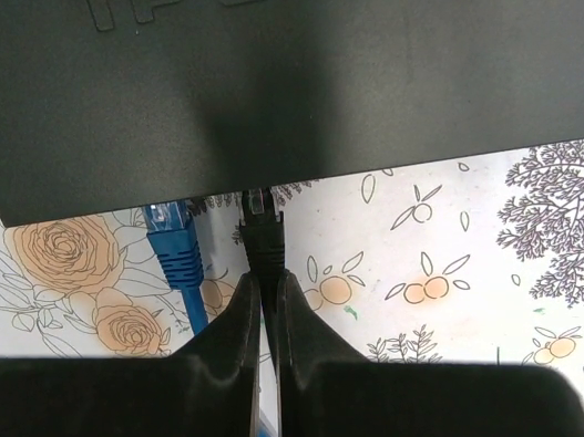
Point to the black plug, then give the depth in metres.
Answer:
(262, 227), 0.134 metres

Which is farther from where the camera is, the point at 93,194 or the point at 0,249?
the point at 0,249

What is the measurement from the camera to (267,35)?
0.099m

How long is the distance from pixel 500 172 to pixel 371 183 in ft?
0.135

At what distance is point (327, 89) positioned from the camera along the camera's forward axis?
0.105m

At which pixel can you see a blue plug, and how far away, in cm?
(172, 237), 13.4 cm

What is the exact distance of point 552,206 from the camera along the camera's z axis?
14.7 centimetres

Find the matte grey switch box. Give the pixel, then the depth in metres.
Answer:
(275, 77), 0.104 metres

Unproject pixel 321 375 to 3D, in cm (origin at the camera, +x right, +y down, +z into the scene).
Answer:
(0.2, 1.3, 3.6)

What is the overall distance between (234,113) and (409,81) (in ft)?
0.139

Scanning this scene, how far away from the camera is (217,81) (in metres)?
0.104

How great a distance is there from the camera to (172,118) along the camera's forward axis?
107 millimetres

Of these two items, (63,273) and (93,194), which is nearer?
(93,194)

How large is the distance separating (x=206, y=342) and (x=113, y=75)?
66 millimetres

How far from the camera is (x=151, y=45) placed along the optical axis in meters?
0.100

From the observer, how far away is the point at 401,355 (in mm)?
175

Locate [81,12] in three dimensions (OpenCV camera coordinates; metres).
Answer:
(-0.048, -0.047, 0.096)

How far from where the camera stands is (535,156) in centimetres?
14.0

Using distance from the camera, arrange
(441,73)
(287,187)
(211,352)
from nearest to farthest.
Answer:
(211,352)
(441,73)
(287,187)

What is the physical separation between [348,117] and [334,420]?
86 millimetres
